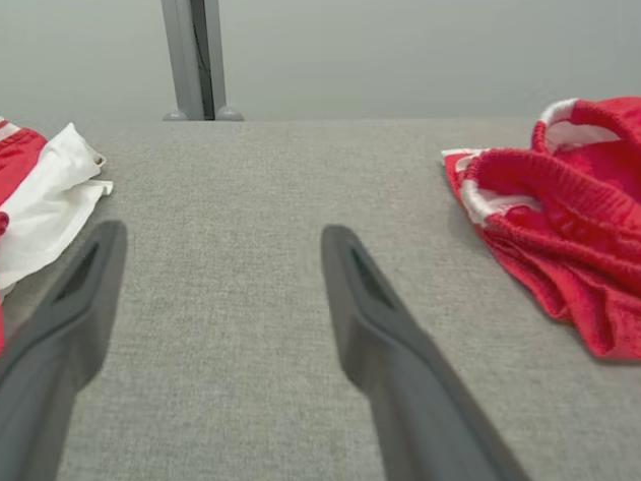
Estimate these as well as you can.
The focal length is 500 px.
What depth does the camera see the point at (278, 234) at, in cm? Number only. 25.3
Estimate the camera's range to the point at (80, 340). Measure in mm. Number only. 76
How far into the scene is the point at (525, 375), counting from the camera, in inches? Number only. 7.7
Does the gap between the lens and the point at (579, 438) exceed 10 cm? yes
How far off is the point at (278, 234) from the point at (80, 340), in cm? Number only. 18.0
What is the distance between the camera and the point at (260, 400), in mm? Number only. 177
